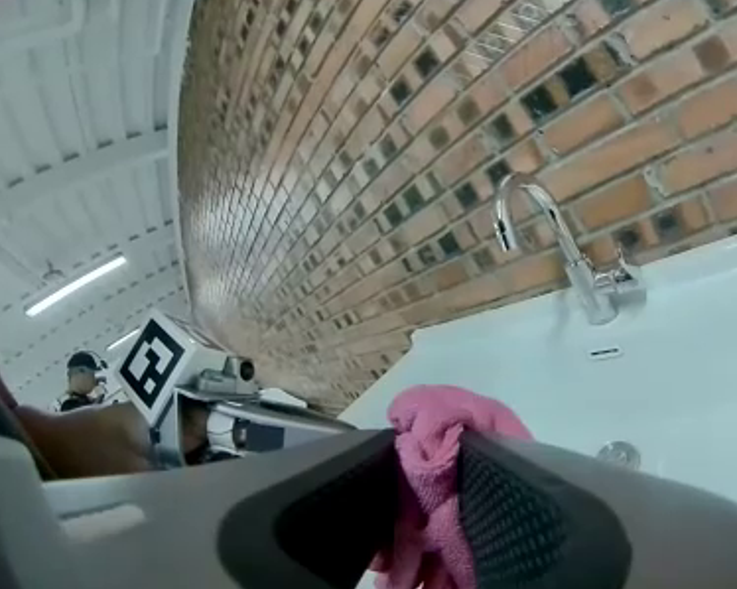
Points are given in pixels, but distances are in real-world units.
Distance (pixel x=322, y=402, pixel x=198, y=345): 190 centimetres
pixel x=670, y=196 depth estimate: 26 centimetres
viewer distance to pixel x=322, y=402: 197 centimetres
